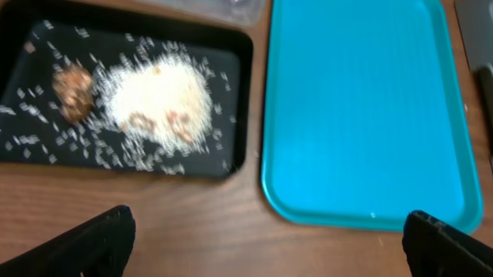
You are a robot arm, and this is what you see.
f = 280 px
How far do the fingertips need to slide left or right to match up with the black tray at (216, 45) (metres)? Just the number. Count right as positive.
-0.071

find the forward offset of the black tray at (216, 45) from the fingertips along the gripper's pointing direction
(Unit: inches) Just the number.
11.9

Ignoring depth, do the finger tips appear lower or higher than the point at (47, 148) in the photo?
lower

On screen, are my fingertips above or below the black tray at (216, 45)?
below

